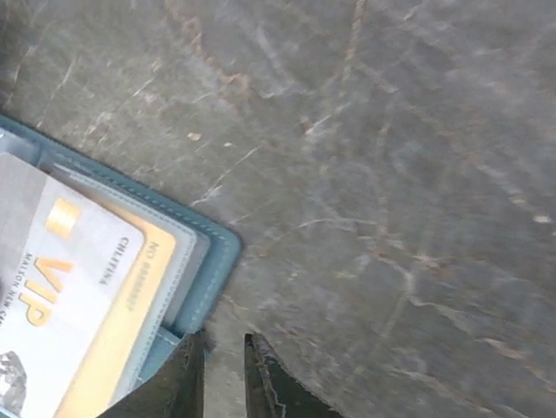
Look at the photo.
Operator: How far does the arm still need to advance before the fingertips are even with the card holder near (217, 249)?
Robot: Roughly 4.0 cm
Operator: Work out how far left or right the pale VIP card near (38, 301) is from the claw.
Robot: 6.3 cm to the left
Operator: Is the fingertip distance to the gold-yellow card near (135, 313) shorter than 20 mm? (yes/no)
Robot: No
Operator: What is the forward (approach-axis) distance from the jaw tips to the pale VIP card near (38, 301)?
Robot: Roughly 2.7 cm
